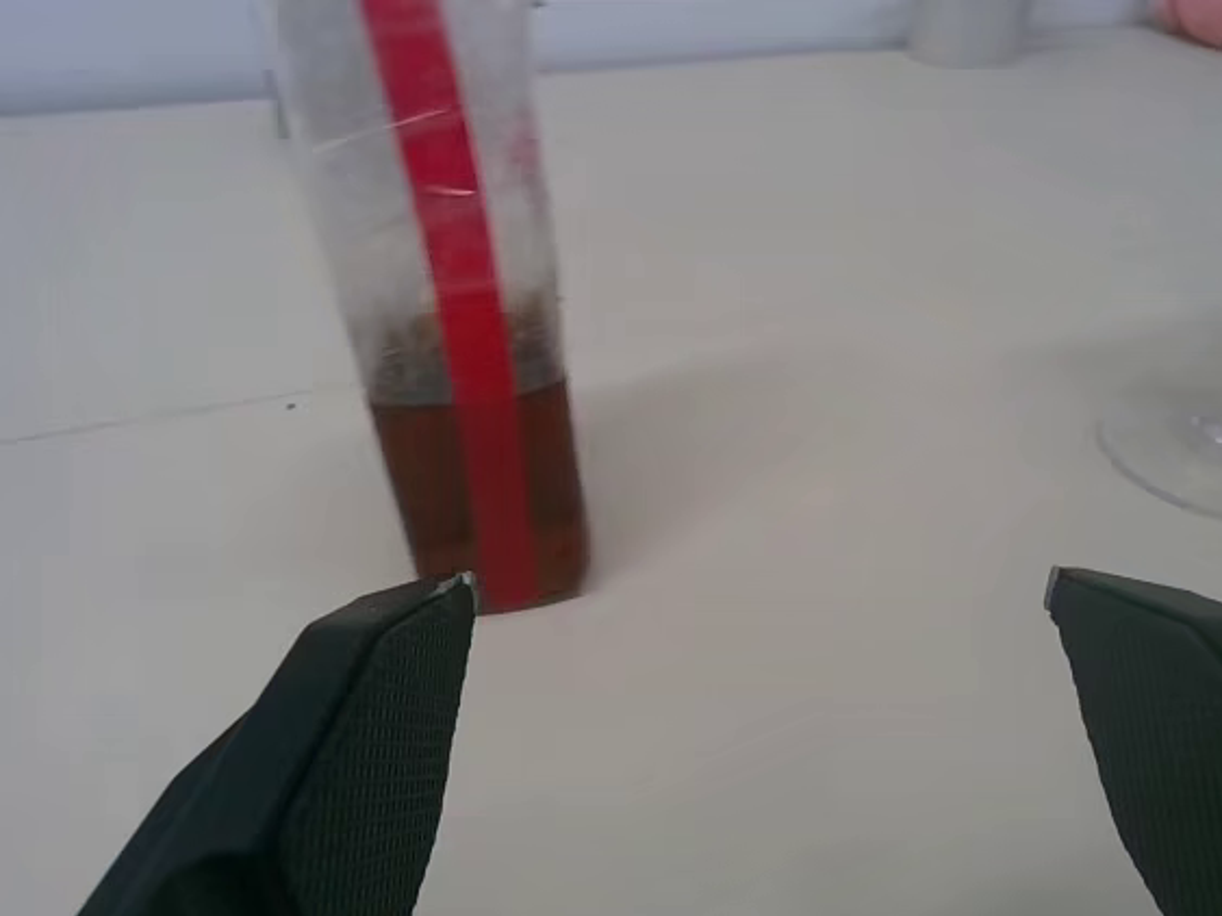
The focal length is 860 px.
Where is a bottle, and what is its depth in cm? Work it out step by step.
Pixel: (446, 326)
Endpoints: (344, 310), (557, 285)
Apparent span = √((557 − 344)² + (310 − 285)²) = 214 px
Actual span ≈ 4.2 cm
Distance = focal length × actual span ÷ apparent span = 860 × 4.2 ÷ 214 = 16.9 cm
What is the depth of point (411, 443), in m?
0.183
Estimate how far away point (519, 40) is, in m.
0.146
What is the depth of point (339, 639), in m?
0.075
